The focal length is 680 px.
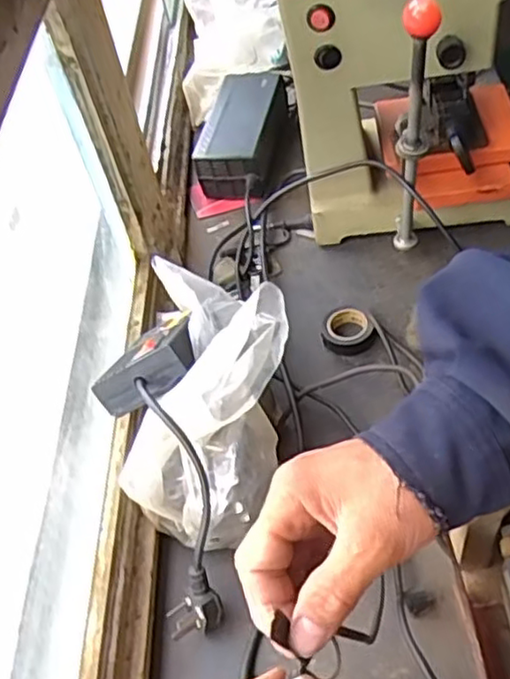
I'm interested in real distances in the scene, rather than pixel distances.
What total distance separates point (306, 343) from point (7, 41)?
0.330m

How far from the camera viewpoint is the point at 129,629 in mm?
453

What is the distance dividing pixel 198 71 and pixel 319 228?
24.4 centimetres

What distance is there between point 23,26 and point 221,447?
0.913 feet

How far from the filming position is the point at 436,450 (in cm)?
30.2

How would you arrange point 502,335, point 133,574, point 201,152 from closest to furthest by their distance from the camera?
point 502,335
point 133,574
point 201,152

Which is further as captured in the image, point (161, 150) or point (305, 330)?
point (161, 150)

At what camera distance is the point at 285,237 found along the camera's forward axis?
685mm

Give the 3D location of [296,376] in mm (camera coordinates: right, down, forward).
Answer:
(37, 32, 583)

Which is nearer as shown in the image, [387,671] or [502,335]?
[502,335]

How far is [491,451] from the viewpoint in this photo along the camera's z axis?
30.2cm

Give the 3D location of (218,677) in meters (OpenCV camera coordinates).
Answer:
(-0.022, 0.222, 0.458)

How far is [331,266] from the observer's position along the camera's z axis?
0.658 meters

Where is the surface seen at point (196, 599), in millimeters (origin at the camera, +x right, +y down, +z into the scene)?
(-36, 167, 449)

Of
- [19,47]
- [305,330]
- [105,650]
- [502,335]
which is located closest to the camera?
[502,335]

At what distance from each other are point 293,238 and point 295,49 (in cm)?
20.8

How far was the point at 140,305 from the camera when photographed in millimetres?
587

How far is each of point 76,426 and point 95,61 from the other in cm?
25.7

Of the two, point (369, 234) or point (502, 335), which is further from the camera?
point (369, 234)

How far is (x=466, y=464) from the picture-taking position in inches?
11.82

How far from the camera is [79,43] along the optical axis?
18.58 inches

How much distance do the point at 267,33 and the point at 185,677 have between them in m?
0.645

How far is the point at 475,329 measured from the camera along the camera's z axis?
0.321 m
